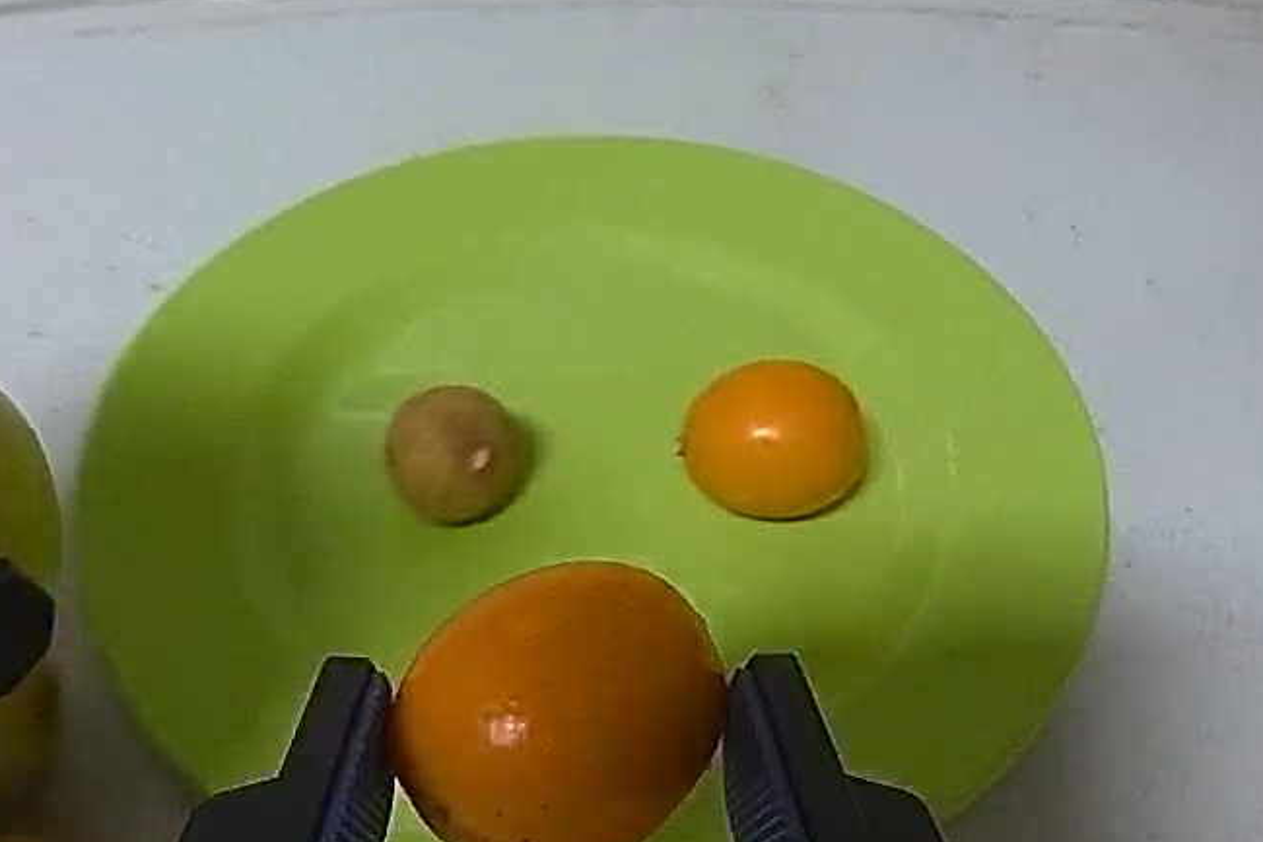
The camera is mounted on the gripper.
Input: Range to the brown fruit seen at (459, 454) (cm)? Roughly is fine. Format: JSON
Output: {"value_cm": 24}
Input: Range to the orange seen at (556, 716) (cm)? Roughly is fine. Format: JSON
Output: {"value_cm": 11}
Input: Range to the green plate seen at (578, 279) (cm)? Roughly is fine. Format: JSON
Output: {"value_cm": 31}
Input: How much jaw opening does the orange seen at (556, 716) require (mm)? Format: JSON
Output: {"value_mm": 34}
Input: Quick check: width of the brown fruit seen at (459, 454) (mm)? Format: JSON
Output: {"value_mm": 29}
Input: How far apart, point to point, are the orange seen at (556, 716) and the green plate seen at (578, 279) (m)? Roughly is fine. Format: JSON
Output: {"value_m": 0.21}
